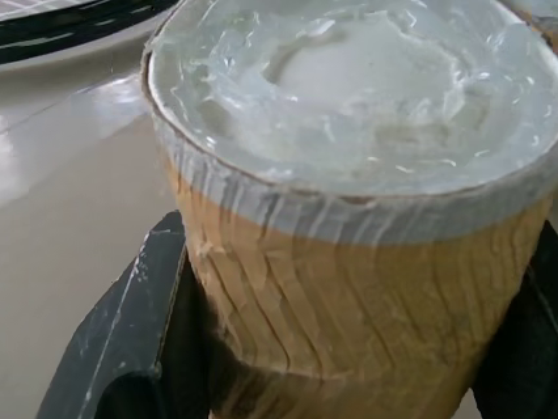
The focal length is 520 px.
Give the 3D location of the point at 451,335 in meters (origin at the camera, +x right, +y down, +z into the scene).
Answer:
(0.020, 0.015, 0.061)

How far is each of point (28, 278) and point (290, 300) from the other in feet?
0.464

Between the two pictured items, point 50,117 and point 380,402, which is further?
point 50,117

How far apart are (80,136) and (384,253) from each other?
0.683 feet

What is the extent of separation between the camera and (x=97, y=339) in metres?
0.061

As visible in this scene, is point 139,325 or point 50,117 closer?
point 139,325

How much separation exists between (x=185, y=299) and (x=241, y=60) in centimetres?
3.2

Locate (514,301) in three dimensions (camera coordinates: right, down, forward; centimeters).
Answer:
(3.1, 1.2, 6.8)

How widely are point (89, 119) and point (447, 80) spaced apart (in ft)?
0.692

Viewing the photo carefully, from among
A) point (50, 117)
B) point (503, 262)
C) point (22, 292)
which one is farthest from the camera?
point (50, 117)

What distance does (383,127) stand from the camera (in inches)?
2.37

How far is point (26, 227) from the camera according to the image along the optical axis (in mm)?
187

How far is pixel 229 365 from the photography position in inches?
2.63

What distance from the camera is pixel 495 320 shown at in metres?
0.065

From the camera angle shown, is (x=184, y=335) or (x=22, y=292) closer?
(x=184, y=335)

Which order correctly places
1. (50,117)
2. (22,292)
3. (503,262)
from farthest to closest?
(50,117)
(22,292)
(503,262)

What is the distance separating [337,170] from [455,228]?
1.4 centimetres

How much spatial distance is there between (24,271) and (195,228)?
13.6cm

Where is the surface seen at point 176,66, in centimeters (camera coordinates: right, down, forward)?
(-1.3, -1.8, 6.4)

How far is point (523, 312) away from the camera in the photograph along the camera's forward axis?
6.6 centimetres

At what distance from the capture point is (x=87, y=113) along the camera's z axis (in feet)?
0.811

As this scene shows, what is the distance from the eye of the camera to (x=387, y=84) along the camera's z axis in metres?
0.065

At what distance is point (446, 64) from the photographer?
0.067 metres
